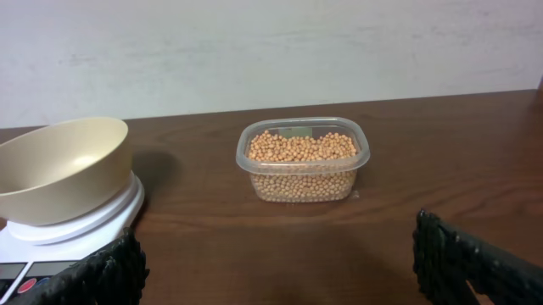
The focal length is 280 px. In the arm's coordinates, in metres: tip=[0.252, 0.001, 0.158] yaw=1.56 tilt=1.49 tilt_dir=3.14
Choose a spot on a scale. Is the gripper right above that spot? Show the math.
Scale: at (42, 249)
Where the gripper would land: below the image
Gap right in the image: about -0.254 m
Gap up in the image: about 0.136 m
Image right, in the arm's axes = (cos(yaw), sin(yaw)) = (cos(1.56), sin(1.56)) = (0.011, 1.000)
Image up, in the arm's axes = (-sin(yaw), cos(yaw)) = (-1.000, 0.011)
Move = gap right * image right + gap up * image up = -0.254 * (0.011, 1.000) + 0.136 * (-1.000, 0.011) = (-0.139, -0.253) m
Target = tip + move = (0.252, 0.001) + (-0.139, -0.253) = (0.113, -0.252) m
Length of the move = sqrt((-0.139)^2 + (-0.253)^2) = 0.289 m
Lined up (within 0.02 m)? 0.289 >= 0.02, so no
